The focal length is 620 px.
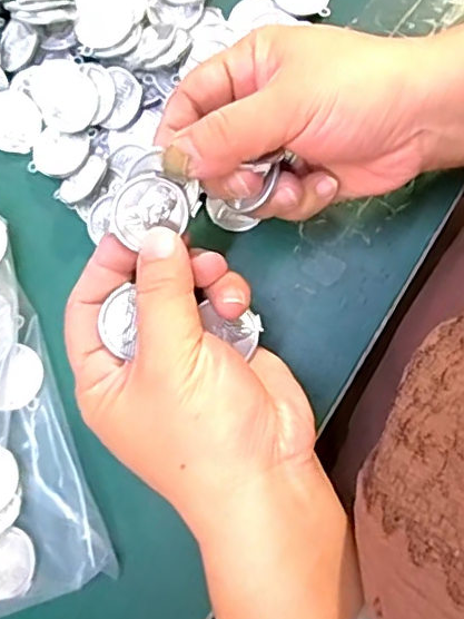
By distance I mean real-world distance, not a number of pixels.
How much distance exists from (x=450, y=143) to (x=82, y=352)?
16.4 centimetres

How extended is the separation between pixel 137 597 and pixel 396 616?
0.134m

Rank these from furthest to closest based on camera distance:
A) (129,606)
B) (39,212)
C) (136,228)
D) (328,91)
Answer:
(39,212)
(129,606)
(136,228)
(328,91)

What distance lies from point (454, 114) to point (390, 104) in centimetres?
3.1

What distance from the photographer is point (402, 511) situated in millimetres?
196

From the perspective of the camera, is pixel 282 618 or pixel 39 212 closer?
pixel 282 618

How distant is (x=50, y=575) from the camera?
28.8 cm

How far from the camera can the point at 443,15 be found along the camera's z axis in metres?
0.299

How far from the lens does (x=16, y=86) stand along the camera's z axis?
0.313m

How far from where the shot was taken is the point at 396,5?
303mm

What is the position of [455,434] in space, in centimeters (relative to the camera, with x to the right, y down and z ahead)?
(7.0, 3.9, 19.2)

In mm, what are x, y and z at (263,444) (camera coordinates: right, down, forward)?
(11, 45, 217)

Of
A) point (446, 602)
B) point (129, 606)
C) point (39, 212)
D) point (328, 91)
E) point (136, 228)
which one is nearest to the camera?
point (446, 602)

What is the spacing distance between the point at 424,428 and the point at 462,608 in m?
0.055

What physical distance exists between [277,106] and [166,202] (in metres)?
0.057

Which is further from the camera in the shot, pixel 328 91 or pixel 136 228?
pixel 136 228

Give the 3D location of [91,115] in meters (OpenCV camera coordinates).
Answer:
(-0.068, -0.096, 0.304)

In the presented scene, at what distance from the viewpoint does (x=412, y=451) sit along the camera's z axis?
0.668 feet

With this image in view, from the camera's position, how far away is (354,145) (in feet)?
0.727

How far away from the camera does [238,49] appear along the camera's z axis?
0.788 feet

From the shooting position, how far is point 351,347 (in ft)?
0.933

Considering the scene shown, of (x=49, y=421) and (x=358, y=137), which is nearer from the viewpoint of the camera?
(x=358, y=137)

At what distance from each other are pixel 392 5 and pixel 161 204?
17.5 centimetres
